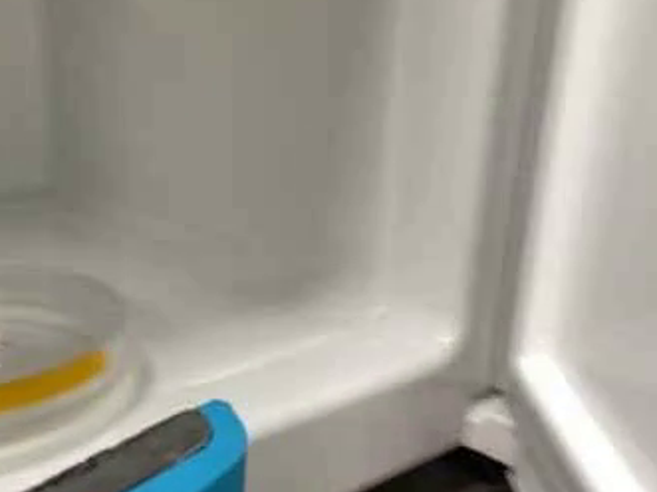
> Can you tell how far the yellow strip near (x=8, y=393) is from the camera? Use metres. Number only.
0.186
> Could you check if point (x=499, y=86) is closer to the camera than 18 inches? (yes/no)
Yes.
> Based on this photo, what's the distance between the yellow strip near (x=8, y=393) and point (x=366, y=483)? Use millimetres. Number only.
111
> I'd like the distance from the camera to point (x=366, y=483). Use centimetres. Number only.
25.4
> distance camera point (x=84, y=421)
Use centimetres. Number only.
19.8
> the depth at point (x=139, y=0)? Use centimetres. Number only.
35.7
